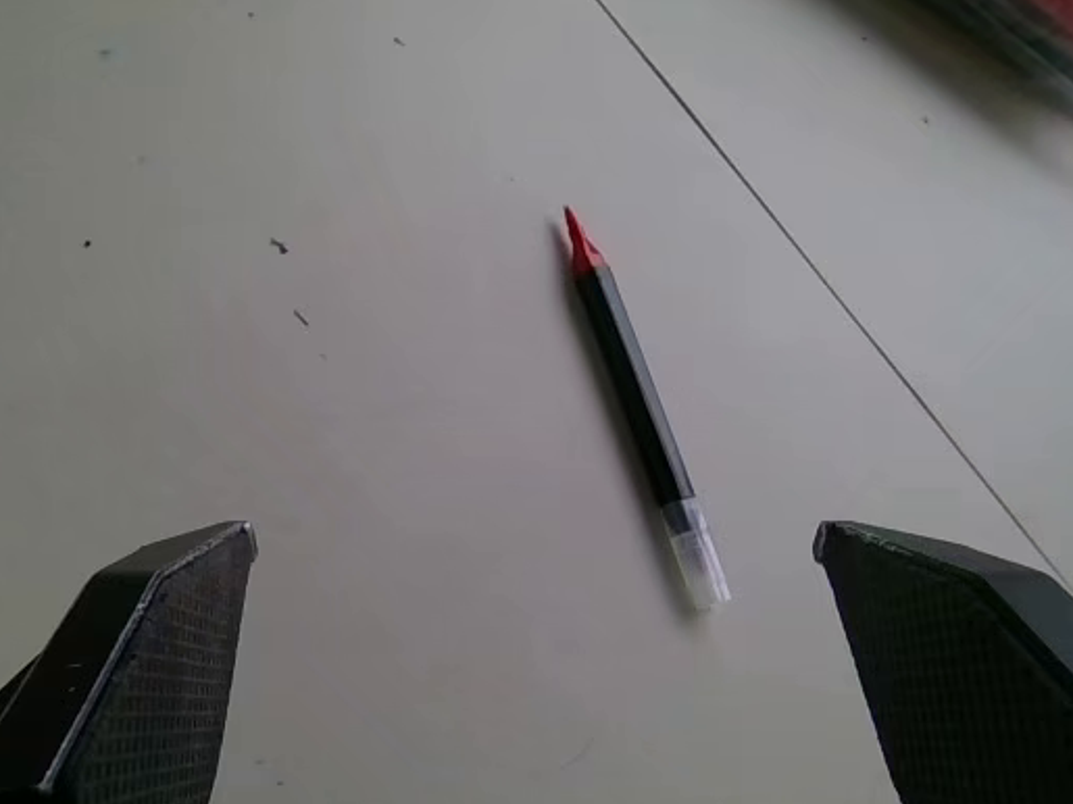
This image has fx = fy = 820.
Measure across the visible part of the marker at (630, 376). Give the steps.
Physical size ≈ 13.7 cm
Edge pixels: (569, 210), (714, 605)
Size in pixels = √((714 − 569)² + (605 − 210)²) = 421 px
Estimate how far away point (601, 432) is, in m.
0.256
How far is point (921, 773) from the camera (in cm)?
8.1
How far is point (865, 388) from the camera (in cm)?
30.9
